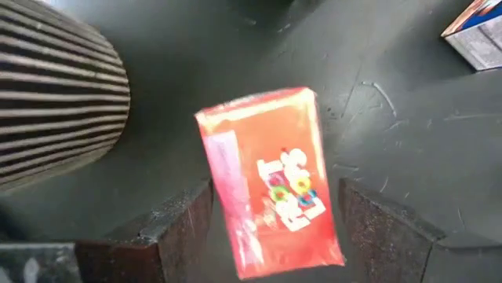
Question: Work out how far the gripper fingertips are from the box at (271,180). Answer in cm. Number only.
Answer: 0.4

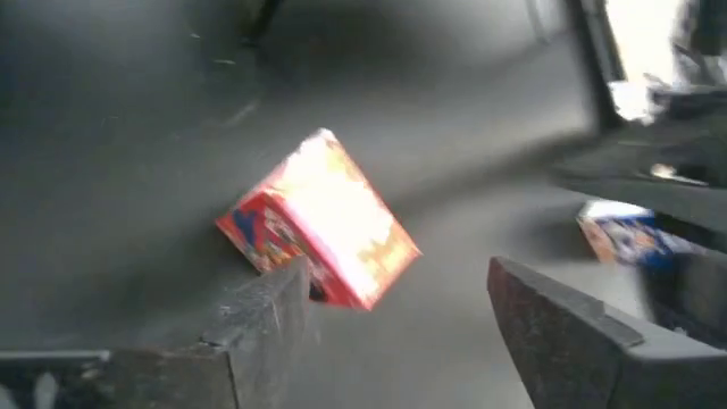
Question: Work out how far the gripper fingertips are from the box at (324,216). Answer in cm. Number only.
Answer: 5.8

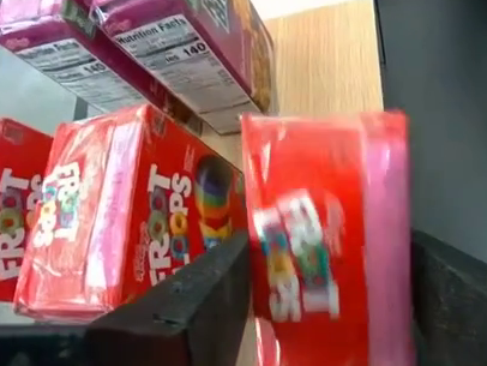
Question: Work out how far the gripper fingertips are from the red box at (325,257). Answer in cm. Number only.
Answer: 1.6

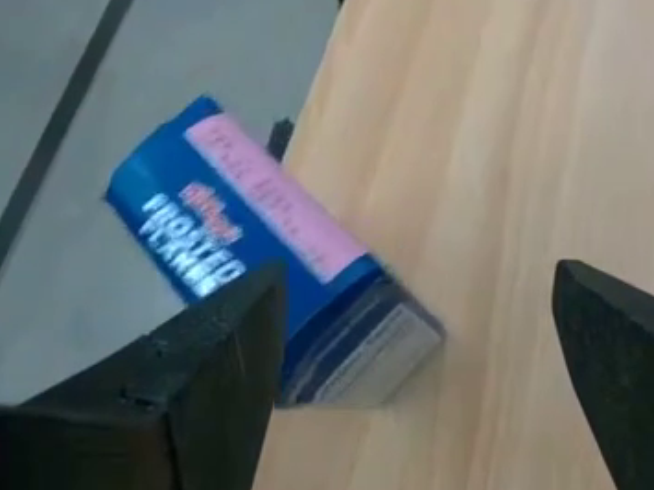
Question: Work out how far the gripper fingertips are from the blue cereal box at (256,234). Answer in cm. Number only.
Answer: 5.1

